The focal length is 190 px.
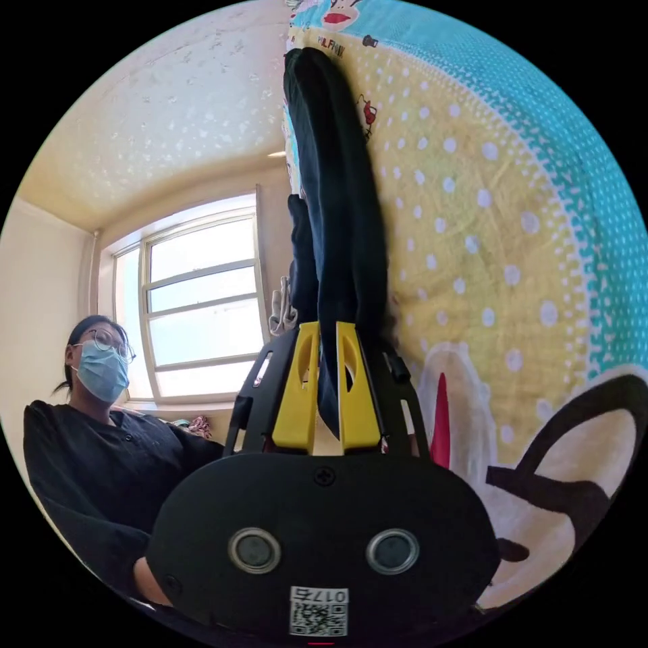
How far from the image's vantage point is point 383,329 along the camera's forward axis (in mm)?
117

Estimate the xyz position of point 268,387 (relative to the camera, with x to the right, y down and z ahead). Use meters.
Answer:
(-0.024, 0.024, 0.077)

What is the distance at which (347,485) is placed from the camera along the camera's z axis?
41 mm

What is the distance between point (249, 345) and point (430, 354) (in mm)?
1190

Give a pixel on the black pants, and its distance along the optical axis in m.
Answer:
(337, 236), 0.108 m

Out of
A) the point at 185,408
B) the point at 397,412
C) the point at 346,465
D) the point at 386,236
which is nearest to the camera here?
the point at 346,465

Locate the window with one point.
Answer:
(196,304)

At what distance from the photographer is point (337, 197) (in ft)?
0.329

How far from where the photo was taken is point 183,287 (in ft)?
3.455

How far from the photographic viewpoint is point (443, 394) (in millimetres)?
63

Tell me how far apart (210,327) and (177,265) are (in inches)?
20.92

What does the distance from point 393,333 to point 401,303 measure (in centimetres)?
2.0

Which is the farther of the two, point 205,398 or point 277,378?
point 205,398

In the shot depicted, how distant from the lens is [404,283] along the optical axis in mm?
85

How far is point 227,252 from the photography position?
1.095 m

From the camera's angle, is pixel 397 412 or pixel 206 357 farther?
pixel 206 357

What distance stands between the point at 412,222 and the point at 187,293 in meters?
1.393

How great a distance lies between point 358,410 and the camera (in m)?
0.070

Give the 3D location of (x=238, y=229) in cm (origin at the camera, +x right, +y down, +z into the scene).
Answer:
(-58.8, -70.3, 110.2)
